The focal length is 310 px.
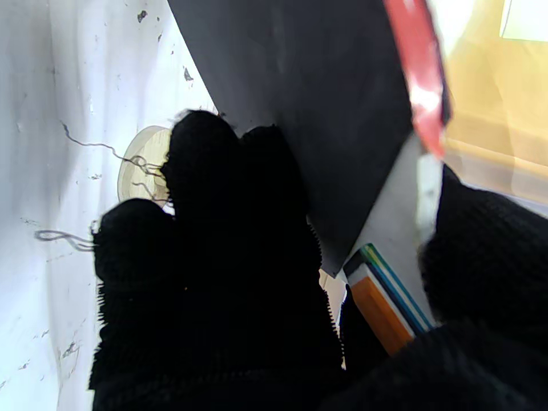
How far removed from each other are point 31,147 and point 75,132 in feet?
0.105

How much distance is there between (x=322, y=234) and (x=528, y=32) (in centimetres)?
65.5

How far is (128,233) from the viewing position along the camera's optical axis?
0.086m

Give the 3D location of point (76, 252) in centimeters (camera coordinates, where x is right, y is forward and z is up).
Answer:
(-15.1, 25.3, -3.6)

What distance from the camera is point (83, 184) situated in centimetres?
23.8

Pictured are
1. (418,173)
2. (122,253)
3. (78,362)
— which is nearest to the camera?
(418,173)

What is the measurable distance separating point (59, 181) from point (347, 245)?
205 mm

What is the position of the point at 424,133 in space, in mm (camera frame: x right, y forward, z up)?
(30, 58, 14)

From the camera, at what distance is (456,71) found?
0.505m

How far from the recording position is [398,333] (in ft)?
0.276

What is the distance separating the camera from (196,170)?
9.4 cm

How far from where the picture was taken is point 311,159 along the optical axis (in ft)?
0.312

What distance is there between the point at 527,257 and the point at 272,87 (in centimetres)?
8.3

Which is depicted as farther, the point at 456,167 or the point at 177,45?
the point at 456,167

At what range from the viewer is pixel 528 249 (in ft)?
0.187

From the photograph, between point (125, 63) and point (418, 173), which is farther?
point (125, 63)

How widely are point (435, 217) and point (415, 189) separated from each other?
0.010 meters

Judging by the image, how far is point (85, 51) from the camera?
205mm

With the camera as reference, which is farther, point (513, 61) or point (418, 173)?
point (513, 61)

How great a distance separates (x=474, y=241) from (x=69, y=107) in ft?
0.764

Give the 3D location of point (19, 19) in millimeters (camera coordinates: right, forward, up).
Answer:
(-124, 161, 91)

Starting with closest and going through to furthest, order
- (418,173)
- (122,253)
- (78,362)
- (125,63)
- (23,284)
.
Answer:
(418,173)
(122,253)
(23,284)
(125,63)
(78,362)

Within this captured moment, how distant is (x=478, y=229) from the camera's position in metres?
0.064
